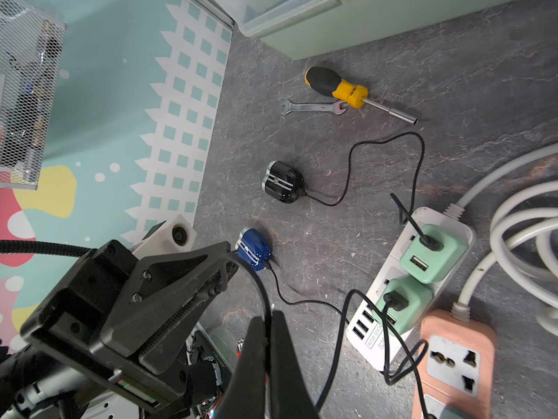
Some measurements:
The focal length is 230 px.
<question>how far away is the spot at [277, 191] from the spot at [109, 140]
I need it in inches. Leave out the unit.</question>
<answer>17.5</answer>
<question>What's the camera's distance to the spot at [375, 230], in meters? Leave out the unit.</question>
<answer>0.296</answer>
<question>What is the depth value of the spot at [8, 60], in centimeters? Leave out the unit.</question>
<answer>30.5</answer>
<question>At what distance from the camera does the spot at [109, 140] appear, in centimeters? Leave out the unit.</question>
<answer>52.8</answer>
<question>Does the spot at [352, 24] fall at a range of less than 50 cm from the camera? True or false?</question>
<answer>True.</answer>
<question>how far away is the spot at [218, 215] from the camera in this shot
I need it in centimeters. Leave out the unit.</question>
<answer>55.1</answer>
